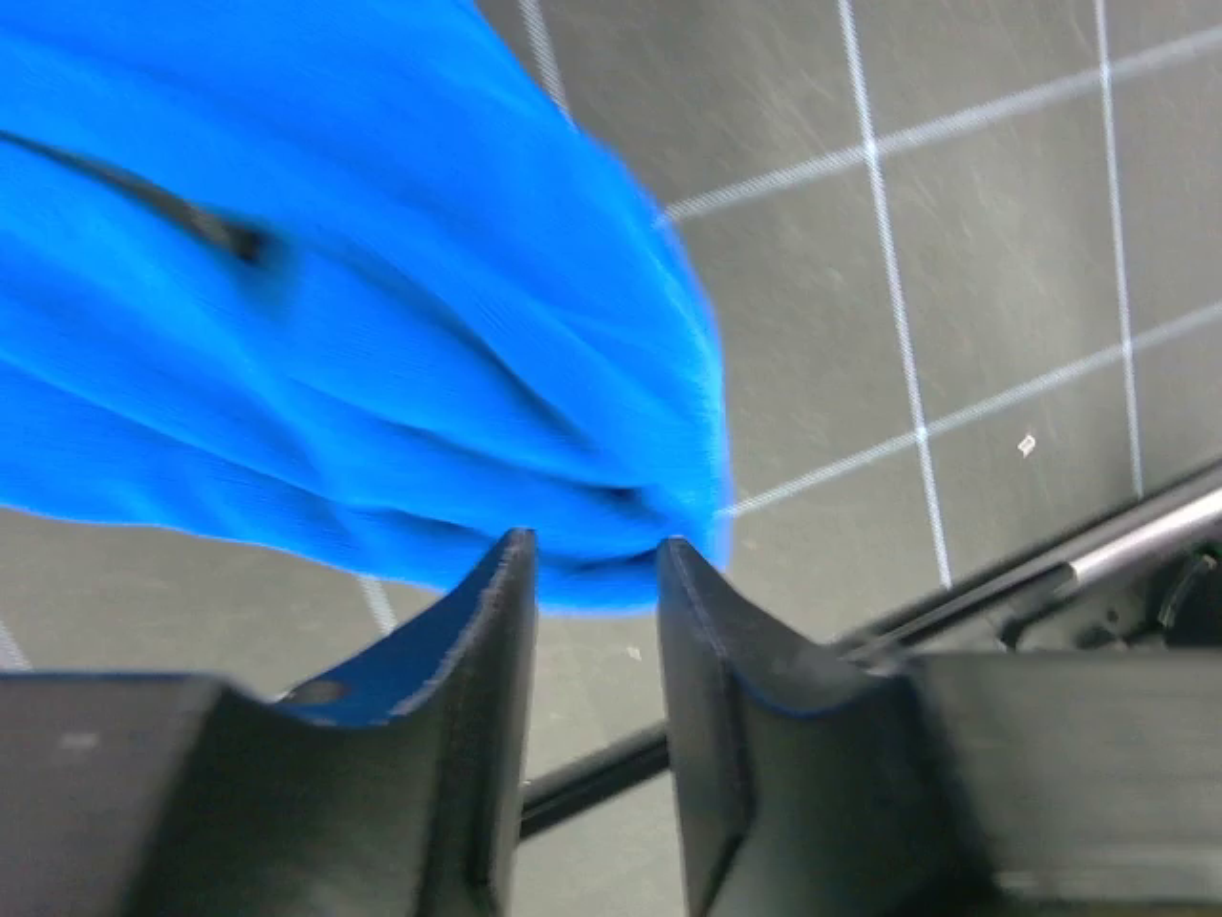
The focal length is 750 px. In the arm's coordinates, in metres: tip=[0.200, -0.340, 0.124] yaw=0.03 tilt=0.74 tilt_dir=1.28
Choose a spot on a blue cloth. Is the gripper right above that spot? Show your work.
Blue cloth: at (464, 352)
Going straight down, the gripper lands at: (521, 473)
Gap right in the image ≈ -0.016 m
Gap up in the image ≈ 0.036 m
Image right, in the arm's axes = (cos(yaw), sin(yaw)) = (cos(0.03), sin(0.03)) = (1.000, 0.030)
Image up, in the arm's axes = (-sin(yaw), cos(yaw)) = (-0.030, 1.000)
Move = gap right · image right + gap up · image up = -0.016 · (1.000, 0.030) + 0.036 · (-0.030, 1.000) = (-0.017, 0.036) m
New position = tip + move = (0.200, -0.340) + (-0.017, 0.036) = (0.183, -0.304) m
Distance to move = √((-0.017)² + 0.036²) = 0.040 m
Lined up (within 0.02 m)? 0.040 ≥ 0.02, so no
